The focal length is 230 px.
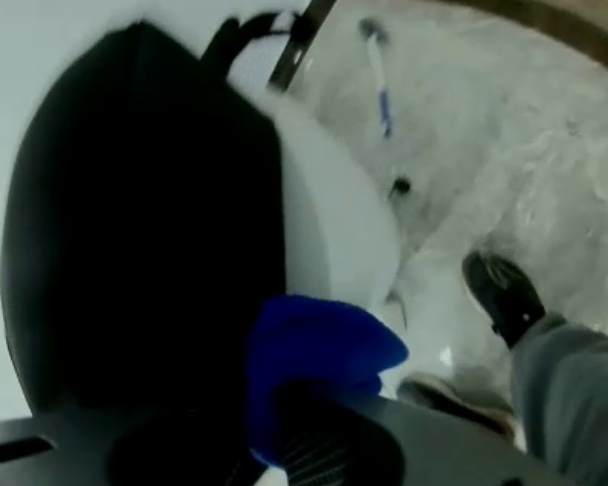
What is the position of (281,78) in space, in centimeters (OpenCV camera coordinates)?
(-5.6, -56.8, 71.7)

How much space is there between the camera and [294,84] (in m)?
0.73

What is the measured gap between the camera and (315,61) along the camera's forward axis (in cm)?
67.2

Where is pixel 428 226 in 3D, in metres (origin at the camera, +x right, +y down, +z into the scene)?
(0.298, -0.041, 0.539)

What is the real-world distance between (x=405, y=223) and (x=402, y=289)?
160mm

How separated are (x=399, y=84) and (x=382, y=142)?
6.56 inches

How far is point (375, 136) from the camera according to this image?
60.0 cm

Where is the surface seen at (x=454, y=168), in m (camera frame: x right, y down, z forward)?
(0.351, -0.173, 0.500)

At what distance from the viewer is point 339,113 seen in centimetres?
64.7

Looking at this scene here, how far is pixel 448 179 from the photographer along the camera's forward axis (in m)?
0.51

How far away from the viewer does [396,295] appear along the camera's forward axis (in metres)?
0.57

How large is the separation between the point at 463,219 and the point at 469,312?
0.671ft

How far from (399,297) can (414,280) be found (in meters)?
0.06

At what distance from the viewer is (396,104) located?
0.56 m

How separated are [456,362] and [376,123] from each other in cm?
61.9

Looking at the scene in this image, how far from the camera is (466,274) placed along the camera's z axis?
1.523 ft

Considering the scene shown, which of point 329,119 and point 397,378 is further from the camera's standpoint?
point 329,119

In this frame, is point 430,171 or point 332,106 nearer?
point 430,171

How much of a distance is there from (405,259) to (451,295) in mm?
137

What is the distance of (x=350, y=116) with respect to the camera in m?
0.63
